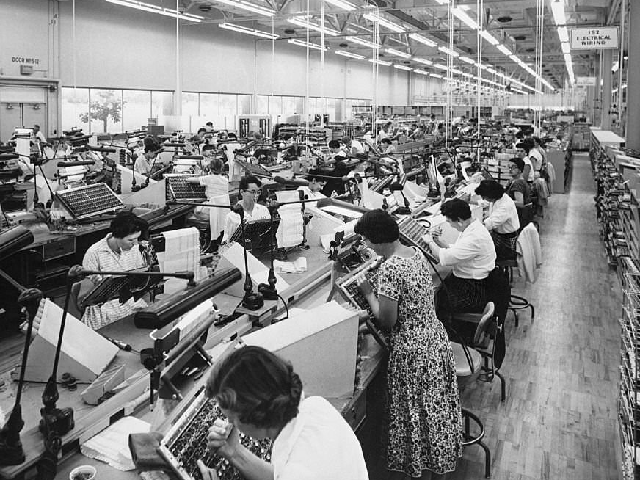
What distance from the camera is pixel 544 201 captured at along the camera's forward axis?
11.6 m

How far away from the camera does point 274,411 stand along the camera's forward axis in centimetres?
162

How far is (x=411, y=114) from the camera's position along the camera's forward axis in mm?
29037

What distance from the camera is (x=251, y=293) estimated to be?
3489mm

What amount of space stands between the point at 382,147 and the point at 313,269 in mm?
8321

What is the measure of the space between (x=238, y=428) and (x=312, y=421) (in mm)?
207

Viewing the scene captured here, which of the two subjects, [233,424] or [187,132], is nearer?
[233,424]

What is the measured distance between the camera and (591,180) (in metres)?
17.6

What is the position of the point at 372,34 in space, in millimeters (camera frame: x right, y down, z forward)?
(1904, -7466, 22457)

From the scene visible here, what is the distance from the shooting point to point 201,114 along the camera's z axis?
20.8 m

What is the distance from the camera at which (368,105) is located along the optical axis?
31.0 meters

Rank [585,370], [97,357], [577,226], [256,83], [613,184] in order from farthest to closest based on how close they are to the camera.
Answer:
[256,83], [577,226], [613,184], [585,370], [97,357]

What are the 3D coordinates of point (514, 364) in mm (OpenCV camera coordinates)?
(1609, 1032, 5182)

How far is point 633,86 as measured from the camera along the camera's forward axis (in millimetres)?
8538

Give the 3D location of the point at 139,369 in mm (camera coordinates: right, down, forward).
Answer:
(-802, 576, 2721)

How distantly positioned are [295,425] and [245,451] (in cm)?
20

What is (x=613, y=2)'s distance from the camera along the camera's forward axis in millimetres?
14950

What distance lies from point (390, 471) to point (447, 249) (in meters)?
1.83

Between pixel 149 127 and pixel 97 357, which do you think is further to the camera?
pixel 149 127

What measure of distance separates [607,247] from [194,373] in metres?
7.73

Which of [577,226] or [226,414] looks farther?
[577,226]

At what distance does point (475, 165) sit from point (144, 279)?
7.28 meters

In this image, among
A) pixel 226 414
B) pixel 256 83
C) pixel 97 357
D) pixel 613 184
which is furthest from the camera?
pixel 256 83
